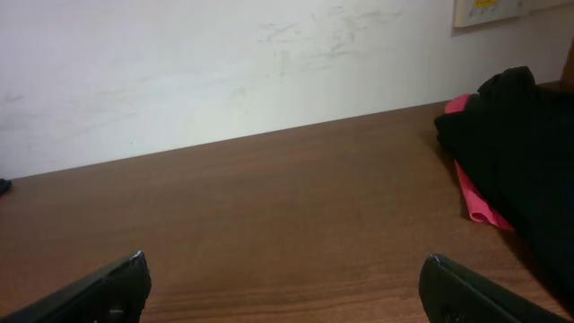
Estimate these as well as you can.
Input: Estimate the distance between the camera and the surface at (295, 95). Use inches.
Output: 23.5in.
Input: Determine whether the surface at (552, 123) or the surface at (421, 20) is closer to the camera.
Output: The surface at (552, 123).
Input: How much distance separates the camera from the surface at (258, 178) in inches?
Output: 18.8in.
Input: Say whether the surface at (20, 142) is located less than 10in from the camera that shot this.
Output: No.
